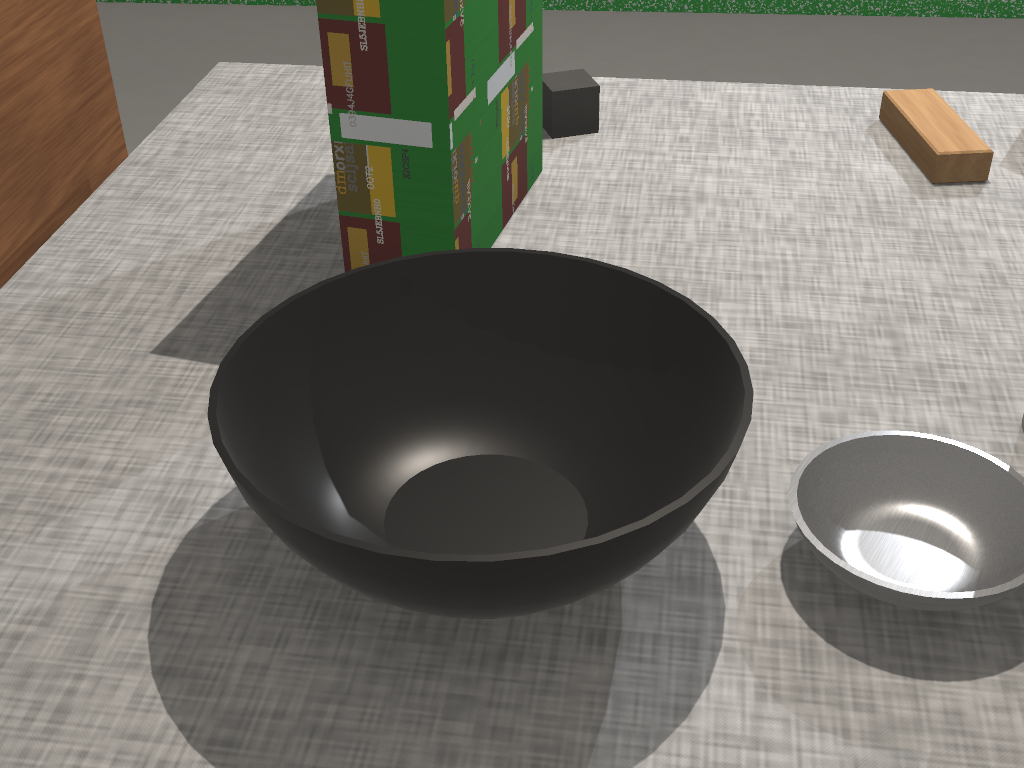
By my estimate, the block at (935, 136) is 73.7 centimetres from the camera.
The bowl at (913, 518) has a depth from the camera of 48.0 centimetres.
The 3D distance between point (519, 366) and the block at (935, 136) comes to 35.4 centimetres.
From the viewpoint of this photo, point (410, 16) is 55.2 centimetres away.
The image puts point (323, 343) at a depth of 50.5 centimetres.
The z-distance from the camera to point (399, 4) is 55.0 centimetres.
Of point (519, 366) and point (591, 601), the one sitting further away is point (519, 366).
The image puts point (415, 375) at a depth of 52.6 centimetres.
